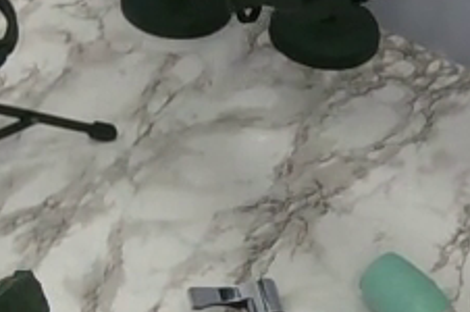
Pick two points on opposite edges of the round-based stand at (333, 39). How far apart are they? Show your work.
Real size ≈ 10.6 cm
Opposite edges: (274, 44), (380, 36)
Apparent size = √((380 - 274)² + (44 - 36)²) = 106 px
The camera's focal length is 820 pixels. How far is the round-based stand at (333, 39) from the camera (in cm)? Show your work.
Depth = focal length × real size / apparent size = 820 × 10.6 / 106 = 82.0 cm
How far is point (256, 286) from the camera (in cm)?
56.5
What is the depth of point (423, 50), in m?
0.821
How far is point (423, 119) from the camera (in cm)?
74.8
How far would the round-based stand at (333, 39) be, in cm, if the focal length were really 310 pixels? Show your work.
Depth = focal length × real size / apparent size = 310 × 10.6 / 106 = 31.0 cm
